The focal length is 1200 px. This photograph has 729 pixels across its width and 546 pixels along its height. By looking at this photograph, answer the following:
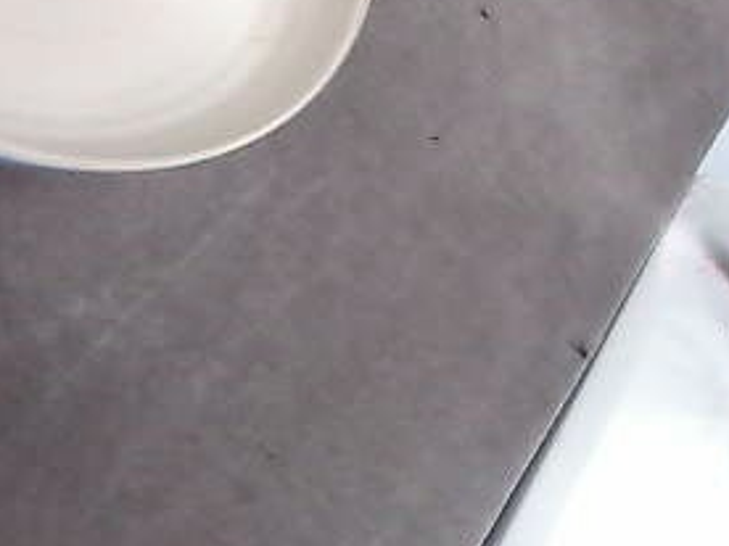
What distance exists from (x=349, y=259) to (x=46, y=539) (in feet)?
0.496

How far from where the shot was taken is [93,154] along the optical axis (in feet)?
1.183

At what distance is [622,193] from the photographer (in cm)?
53.8

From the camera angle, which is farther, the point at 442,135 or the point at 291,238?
the point at 442,135

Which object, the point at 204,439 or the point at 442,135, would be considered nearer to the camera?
the point at 204,439

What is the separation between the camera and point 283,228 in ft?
1.428

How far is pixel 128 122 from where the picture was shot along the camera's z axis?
0.396 metres

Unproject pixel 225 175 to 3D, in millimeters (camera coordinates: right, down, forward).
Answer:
(-48, -34, 431)

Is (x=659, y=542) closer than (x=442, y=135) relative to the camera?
Yes

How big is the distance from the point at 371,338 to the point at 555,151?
14.6 cm

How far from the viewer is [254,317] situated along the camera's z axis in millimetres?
414

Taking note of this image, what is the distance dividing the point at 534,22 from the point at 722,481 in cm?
22.6

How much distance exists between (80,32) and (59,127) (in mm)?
51

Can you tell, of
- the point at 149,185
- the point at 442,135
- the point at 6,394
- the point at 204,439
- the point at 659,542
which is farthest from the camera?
the point at 442,135

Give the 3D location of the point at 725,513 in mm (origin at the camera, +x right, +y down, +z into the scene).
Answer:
(151, 101, 488)

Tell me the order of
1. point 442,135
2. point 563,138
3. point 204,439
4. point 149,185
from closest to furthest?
point 204,439 → point 149,185 → point 442,135 → point 563,138

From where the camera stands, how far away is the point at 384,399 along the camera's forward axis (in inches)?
16.82

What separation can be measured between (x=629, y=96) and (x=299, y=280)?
223mm

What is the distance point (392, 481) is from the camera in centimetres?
41.4

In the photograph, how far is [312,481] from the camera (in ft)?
1.308

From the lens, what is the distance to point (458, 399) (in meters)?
0.444

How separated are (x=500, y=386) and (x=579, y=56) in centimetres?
18.8

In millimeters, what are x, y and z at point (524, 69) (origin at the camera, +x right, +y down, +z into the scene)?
(72, -92, 538)
